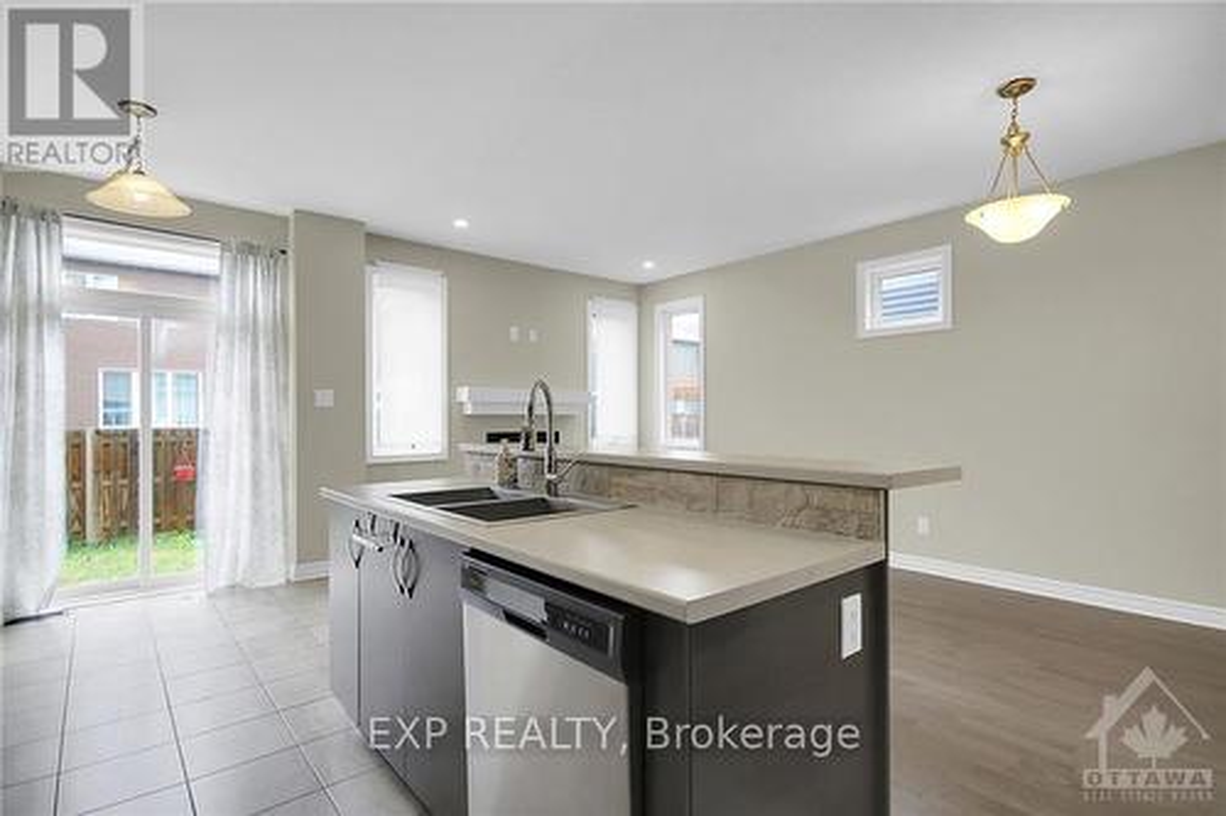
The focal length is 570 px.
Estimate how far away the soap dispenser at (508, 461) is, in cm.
254.9
